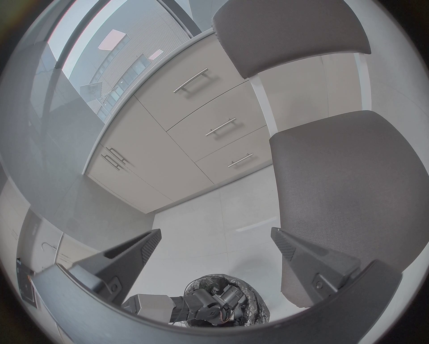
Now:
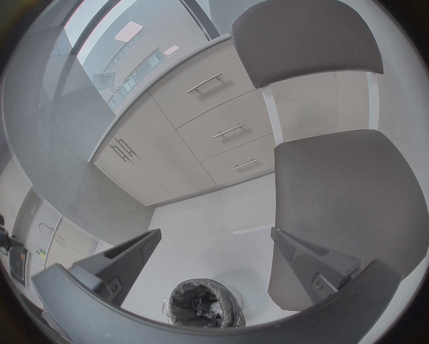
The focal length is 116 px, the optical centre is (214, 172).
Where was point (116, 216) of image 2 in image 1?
[116, 227]
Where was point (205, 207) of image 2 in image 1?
[205, 208]
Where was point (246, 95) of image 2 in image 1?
[234, 89]
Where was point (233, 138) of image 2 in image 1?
[226, 134]
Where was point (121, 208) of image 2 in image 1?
[121, 219]
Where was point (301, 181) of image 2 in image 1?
[301, 169]
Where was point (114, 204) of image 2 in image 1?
[113, 215]
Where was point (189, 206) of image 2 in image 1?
[189, 208]
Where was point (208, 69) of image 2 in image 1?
[193, 66]
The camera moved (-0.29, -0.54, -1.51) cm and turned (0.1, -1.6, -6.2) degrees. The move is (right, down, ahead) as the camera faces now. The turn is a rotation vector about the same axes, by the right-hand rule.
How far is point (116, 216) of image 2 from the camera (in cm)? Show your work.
In image 1: (116, 227)
Lens distortion: too large to triangulate
Estimated depth ≈ 73.4 cm
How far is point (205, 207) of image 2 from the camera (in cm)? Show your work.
In image 1: (205, 208)
Lens distortion: small
With the camera's turn undone = (205, 208) rotated by (-0.1, 1.6, 6.2) degrees = (204, 207)
Disparity in x = 204 − 205 = -1 px, too small to triangulate
Estimated depth ≈ 84.9 cm
